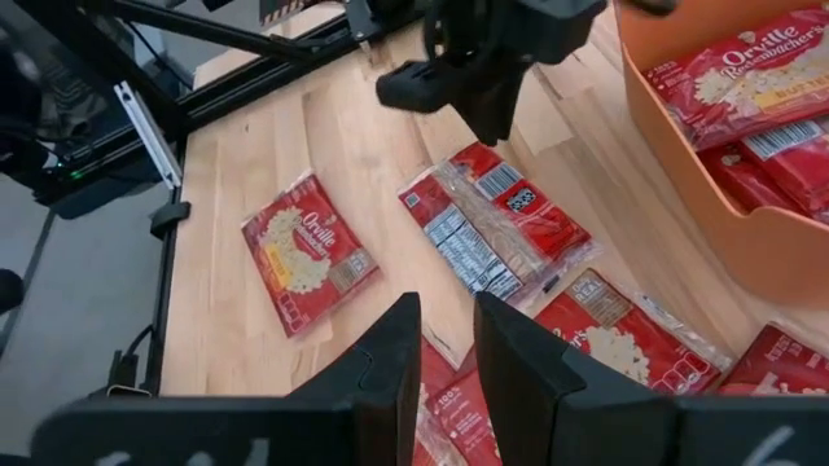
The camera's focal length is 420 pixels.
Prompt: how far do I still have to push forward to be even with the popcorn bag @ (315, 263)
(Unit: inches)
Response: 10.9in.

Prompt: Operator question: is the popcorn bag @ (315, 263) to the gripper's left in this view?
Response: Yes.

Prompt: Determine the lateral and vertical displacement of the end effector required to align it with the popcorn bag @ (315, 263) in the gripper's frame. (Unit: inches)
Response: Left: 4.2in, down: 4.4in.

